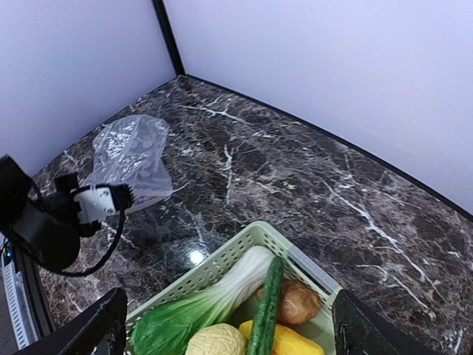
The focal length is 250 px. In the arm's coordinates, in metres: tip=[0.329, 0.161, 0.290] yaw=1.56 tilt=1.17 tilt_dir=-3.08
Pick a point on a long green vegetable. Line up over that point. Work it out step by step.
Long green vegetable: pixel (261, 339)
Spot straight below the gripper: (259, 341)
Gap right in the picture ≈ 0.003 m
Gap up in the picture ≈ 0.001 m
Picture right, in the arm's axes = (cos(yaw), sin(yaw)) = (cos(1.56), sin(1.56)) = (0.011, 1.000)
Picture up, in the arm's axes = (-sin(yaw), cos(yaw)) = (-1.000, 0.011)
Move = gap right × picture right + gap up × picture up = 0.003 × (0.011, 1.000) + 0.001 × (-1.000, 0.011) = (-0.001, 0.003) m
Goal = tip + move = (0.329, 0.161) + (-0.001, 0.003) = (0.328, 0.164) m
Distance to move = √((-0.001)² + 0.003²) = 0.003 m
Lined up to begin with (within 0.02 m)? 0.003 < 0.02, so yes
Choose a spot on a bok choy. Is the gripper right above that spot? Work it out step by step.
Bok choy: pixel (165, 330)
Spot straight below the gripper: (259, 341)
Gap right in the picture ≈ -0.115 m
Gap up in the picture ≈ 0.012 m
Picture right, in the arm's axes = (cos(yaw), sin(yaw)) = (cos(1.56), sin(1.56)) = (0.011, 1.000)
Picture up, in the arm's axes = (-sin(yaw), cos(yaw)) = (-1.000, 0.011)
Move = gap right × picture right + gap up × picture up = -0.115 × (0.011, 1.000) + 0.012 × (-1.000, 0.011) = (-0.013, -0.115) m
Goal = tip + move = (0.329, 0.161) + (-0.013, -0.115) = (0.316, 0.046) m
Distance to move = √((-0.013)² + (-0.115)²) = 0.116 m
Lined up (within 0.02 m)? 0.116 ≥ 0.02, so no
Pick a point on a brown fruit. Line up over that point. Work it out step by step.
Brown fruit: pixel (301, 303)
Spot straight below the gripper: (259, 341)
Gap right in the picture ≈ 0.053 m
Gap up in the picture ≈ 0.046 m
Picture right, in the arm's axes = (cos(yaw), sin(yaw)) = (cos(1.56), sin(1.56)) = (0.011, 1.000)
Picture up, in the arm's axes = (-sin(yaw), cos(yaw)) = (-1.000, 0.011)
Move = gap right × picture right + gap up × picture up = 0.053 × (0.011, 1.000) + 0.046 × (-1.000, 0.011) = (-0.045, 0.054) m
Goal = tip + move = (0.329, 0.161) + (-0.045, 0.054) = (0.284, 0.215) m
Distance to move = √((-0.045)² + 0.054²) = 0.070 m
Lined up to begin with (within 0.02 m)? 0.070 ≥ 0.02, so no
